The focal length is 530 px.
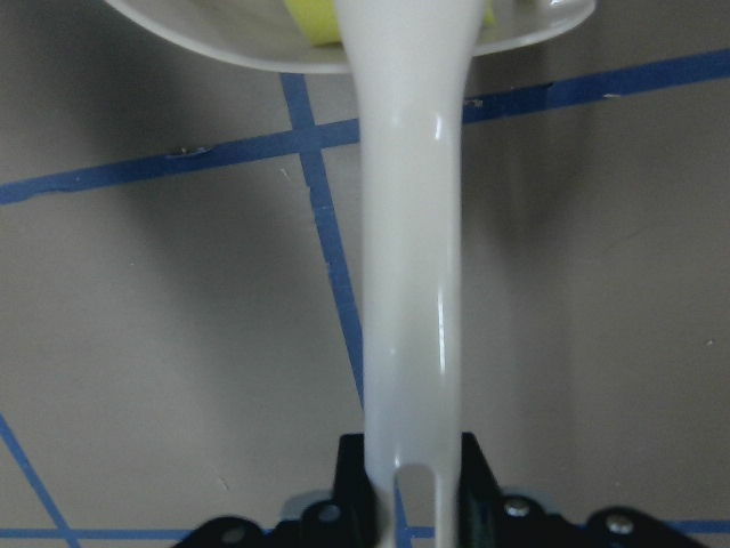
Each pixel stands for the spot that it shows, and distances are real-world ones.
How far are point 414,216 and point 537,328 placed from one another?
151 mm

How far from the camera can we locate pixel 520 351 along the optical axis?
256mm

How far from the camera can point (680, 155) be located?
0.679 ft

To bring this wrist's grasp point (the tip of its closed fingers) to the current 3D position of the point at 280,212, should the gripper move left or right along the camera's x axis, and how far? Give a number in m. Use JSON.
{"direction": "left", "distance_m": 0.052}

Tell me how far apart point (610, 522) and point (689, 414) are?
0.190 m

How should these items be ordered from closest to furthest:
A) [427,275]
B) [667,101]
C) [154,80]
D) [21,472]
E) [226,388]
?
[427,275]
[667,101]
[154,80]
[226,388]
[21,472]

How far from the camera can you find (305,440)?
0.991 ft

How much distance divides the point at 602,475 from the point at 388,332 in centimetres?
21.9

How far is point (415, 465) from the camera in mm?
126

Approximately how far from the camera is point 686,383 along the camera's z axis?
25.0 cm

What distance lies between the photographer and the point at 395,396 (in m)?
0.125

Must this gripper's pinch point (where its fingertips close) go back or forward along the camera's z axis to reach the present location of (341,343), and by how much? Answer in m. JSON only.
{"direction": "forward", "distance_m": 0.109}

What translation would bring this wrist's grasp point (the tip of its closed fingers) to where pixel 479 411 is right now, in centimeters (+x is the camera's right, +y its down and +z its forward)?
(4.7, 1.3, 11.5)

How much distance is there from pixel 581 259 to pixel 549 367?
58mm

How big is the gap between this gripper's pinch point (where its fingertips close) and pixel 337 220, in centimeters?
11.8

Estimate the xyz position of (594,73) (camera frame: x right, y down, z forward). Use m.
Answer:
(0.086, -0.076, 0.198)

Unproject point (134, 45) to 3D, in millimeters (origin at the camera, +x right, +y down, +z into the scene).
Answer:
(-96, -95, 218)

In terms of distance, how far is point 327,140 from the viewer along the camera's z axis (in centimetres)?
22.4

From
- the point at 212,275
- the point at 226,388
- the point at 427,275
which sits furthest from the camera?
the point at 226,388

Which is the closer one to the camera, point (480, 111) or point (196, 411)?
point (480, 111)

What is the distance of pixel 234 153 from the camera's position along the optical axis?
0.232m

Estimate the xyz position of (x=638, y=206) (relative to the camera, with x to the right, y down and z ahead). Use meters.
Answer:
(0.112, -0.029, 0.218)

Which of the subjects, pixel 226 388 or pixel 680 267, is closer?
pixel 680 267

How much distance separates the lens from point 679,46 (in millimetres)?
190

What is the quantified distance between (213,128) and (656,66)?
0.177 m

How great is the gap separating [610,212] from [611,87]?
1.99 inches

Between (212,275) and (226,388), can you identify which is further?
(226,388)
